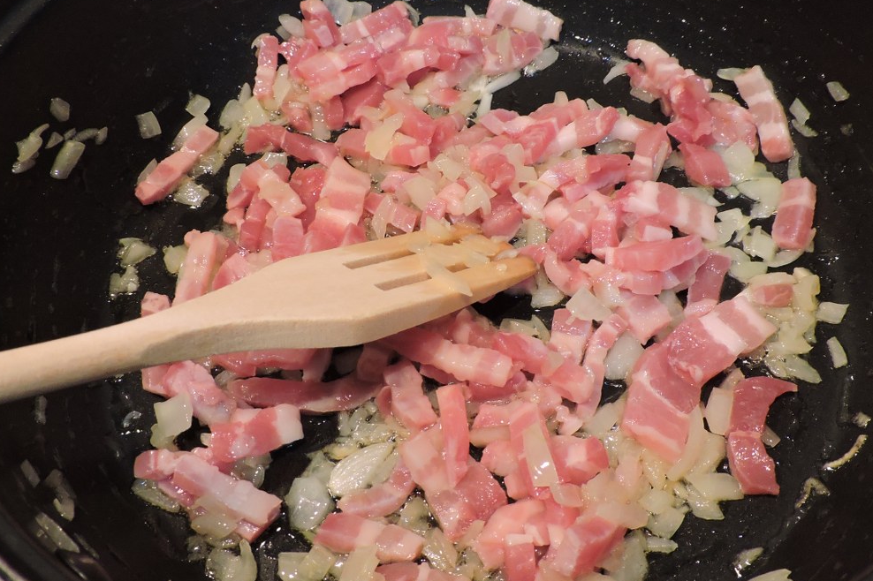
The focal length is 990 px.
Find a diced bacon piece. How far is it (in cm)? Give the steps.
Pixel: (305, 393)
Edges: (231, 392), (375, 394)
Size in the image = sqrt((375 - 231)**2 + (394 - 392)**2) = 144 px
Real size ~ 3.5 cm
Distance from the camera = focal length * real size / size in the image = 990 * 3.5 / 144 = 24.1 cm
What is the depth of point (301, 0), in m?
0.29
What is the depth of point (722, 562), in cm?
22.0
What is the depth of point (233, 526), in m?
0.23
